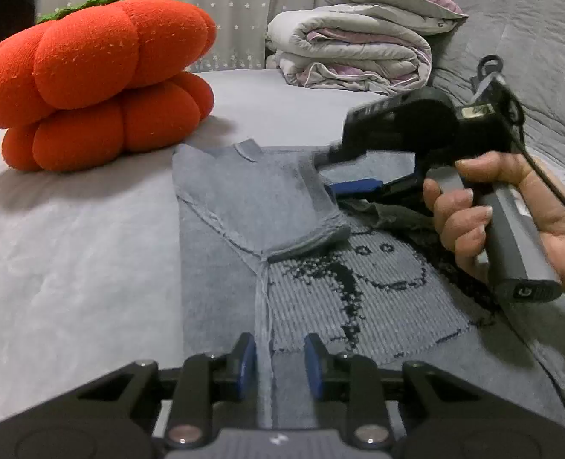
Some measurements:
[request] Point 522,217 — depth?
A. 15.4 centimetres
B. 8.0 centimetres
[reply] A.
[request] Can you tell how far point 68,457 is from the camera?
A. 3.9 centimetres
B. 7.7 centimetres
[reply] A.
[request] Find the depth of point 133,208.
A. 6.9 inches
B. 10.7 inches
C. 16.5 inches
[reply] B.
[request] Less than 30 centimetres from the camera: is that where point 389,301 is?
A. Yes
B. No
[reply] A.
